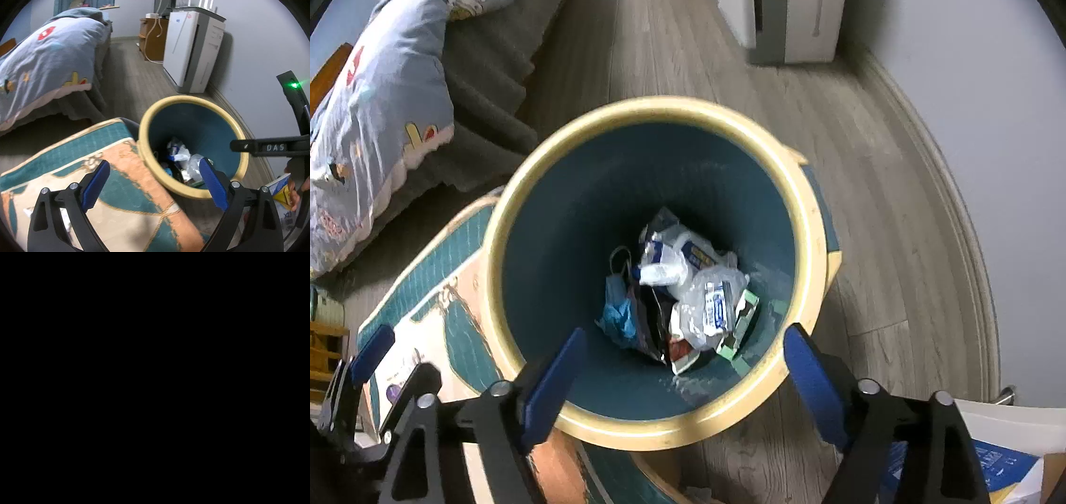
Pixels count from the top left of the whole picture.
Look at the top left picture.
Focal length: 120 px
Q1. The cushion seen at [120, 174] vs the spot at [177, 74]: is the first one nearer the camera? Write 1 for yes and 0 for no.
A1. 1

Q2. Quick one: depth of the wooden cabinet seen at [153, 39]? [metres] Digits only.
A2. 0.943

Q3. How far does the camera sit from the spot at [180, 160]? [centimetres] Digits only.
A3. 35.0

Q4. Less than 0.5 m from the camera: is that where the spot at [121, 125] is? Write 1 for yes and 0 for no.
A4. 1

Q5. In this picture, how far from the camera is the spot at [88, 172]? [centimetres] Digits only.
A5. 19.1

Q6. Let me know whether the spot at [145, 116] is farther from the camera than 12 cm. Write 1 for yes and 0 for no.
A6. 1

